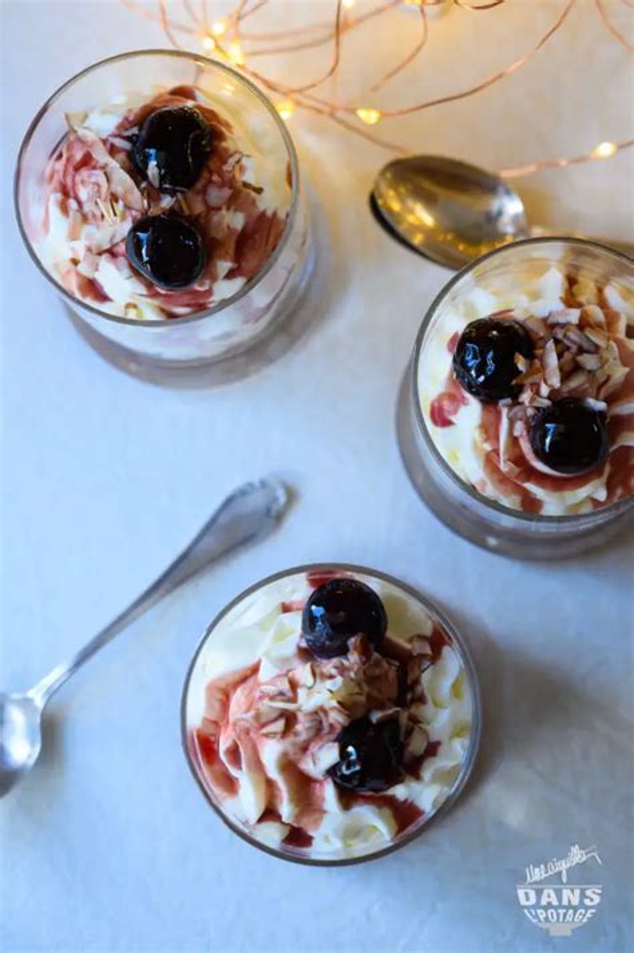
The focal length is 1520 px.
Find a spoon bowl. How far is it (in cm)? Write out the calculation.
Location: (448, 208)
Edges: (375, 186), (527, 230)
Apparent size = √((527 - 375)² + (230 - 186)²) = 158 px
True size ≈ 4.4 cm
Depth = focal length × true size / apparent size = 1520 × 4.4 / 158 = 42.3 cm
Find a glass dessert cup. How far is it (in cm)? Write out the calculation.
Location: (232, 315)
Edges: (114, 58), (242, 374)
Apparent size = √((242 - 114)² + (374 - 58)²) = 341 px
True size ≈ 9.0 cm
Depth = focal length × true size / apparent size = 1520 × 9.0 / 341 = 40.1 cm
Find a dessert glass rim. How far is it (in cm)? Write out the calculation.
Location: (472, 734)
Edges: (282, 859), (400, 581)
Apparent size = √((400 - 282)² + (859 - 581)²) = 302 px
True size ≈ 7.6 cm
Depth = focal length × true size / apparent size = 1520 × 7.6 / 302 = 38.3 cm
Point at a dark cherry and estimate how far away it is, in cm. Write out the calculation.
Location: (491, 358)
Edges: (478, 398), (503, 319)
Apparent size = √((503 - 478)² + (398 - 319)²) = 83 px
True size ≈ 2.0 cm
Depth = focal length × true size / apparent size = 1520 × 2.0 / 83 = 36.6 cm
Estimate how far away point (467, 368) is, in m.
0.364
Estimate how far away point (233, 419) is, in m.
0.420
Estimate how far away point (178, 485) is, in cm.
41.9
